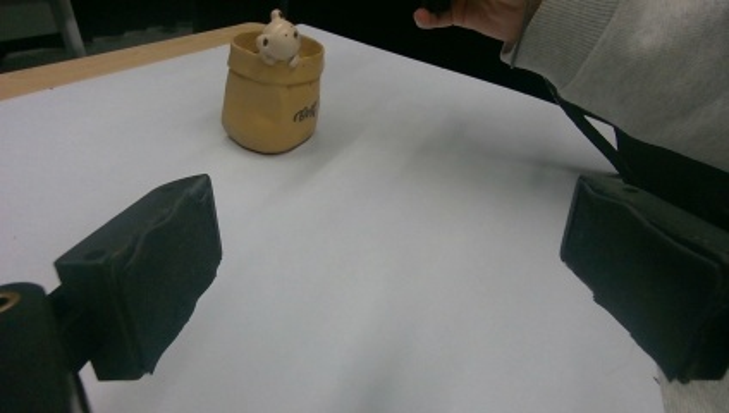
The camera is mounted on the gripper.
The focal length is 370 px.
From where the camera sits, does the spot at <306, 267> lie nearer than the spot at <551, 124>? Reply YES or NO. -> YES.
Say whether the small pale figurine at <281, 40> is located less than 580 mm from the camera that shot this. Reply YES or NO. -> YES.
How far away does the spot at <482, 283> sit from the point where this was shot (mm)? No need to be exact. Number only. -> 240
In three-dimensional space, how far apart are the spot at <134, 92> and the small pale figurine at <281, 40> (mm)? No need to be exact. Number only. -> 197
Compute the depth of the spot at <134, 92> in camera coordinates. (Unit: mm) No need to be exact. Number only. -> 357
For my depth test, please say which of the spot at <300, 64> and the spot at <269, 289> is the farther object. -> spot at <300, 64>
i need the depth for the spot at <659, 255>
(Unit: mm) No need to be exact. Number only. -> 66
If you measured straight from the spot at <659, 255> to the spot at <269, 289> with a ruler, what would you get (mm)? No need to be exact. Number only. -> 183
